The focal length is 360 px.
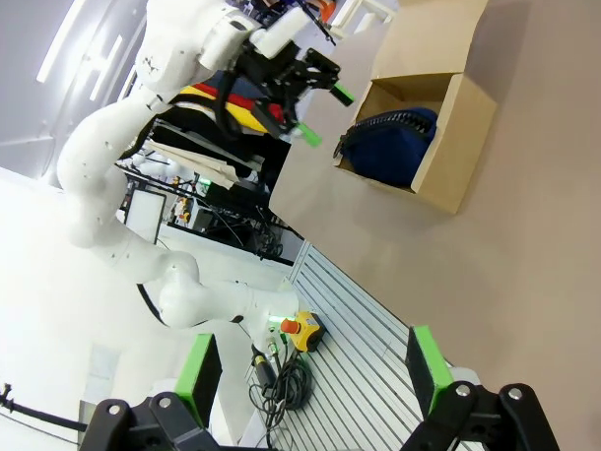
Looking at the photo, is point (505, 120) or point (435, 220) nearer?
point (505, 120)

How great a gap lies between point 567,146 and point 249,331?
89.9cm

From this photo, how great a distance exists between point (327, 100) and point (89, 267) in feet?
5.331

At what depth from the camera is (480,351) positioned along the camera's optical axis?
0.367m

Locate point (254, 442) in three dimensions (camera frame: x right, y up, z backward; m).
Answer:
(-0.150, -0.693, -0.991)

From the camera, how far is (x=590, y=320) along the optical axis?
10.29 inches

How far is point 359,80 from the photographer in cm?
85.1

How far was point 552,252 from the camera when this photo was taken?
1.065 ft

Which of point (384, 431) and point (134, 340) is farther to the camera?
point (134, 340)

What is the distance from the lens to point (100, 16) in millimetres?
3161

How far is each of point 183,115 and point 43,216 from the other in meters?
0.980

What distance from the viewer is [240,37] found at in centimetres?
40.3

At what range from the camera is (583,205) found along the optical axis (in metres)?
0.301

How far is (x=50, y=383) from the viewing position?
160.5cm

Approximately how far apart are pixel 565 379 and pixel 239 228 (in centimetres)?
346.0

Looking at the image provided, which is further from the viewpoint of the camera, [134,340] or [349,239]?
[134,340]

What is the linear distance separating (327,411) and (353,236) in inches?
16.86

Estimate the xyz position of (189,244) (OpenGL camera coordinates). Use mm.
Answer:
(-634, -108, -1979)

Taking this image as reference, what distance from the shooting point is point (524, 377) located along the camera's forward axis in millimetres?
304

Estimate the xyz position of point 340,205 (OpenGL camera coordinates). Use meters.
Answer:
(0.084, 0.043, -0.753)

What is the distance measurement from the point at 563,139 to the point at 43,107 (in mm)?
3981

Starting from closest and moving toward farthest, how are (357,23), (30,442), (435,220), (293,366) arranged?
(435,220)
(293,366)
(30,442)
(357,23)

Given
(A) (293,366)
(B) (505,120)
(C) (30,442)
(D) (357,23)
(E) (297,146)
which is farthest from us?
(D) (357,23)
